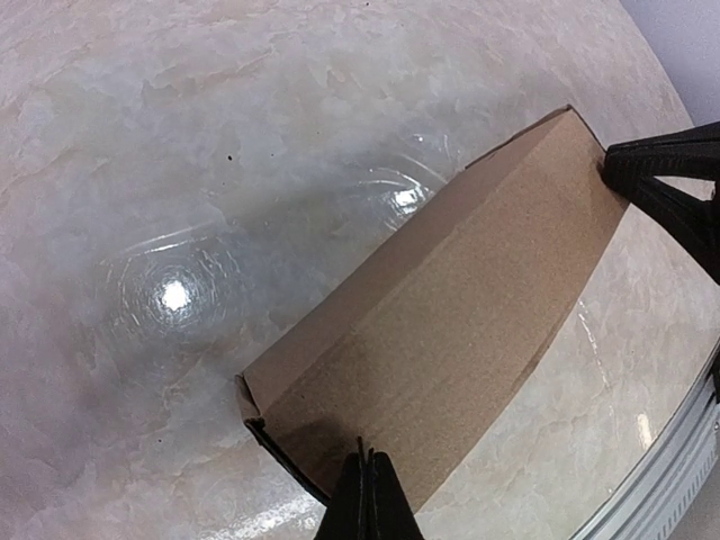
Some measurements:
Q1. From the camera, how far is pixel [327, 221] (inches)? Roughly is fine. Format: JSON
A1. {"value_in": 8}

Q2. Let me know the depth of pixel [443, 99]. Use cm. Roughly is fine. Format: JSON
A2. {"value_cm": 25}

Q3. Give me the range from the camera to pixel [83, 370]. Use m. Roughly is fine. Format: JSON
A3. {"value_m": 0.15}

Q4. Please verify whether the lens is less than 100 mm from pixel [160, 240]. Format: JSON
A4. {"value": false}

